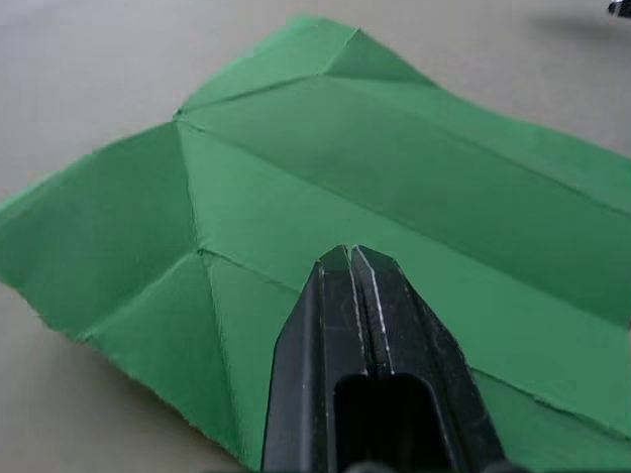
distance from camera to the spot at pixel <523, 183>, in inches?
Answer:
5.1 inches
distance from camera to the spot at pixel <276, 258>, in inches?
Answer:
4.2 inches
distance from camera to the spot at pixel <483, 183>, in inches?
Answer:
5.0 inches
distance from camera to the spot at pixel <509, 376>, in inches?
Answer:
3.7 inches
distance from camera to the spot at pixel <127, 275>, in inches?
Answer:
3.7 inches
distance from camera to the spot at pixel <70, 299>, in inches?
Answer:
3.4 inches
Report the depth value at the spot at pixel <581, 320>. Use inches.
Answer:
4.2 inches
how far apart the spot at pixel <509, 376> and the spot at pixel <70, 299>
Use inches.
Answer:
4.0 inches
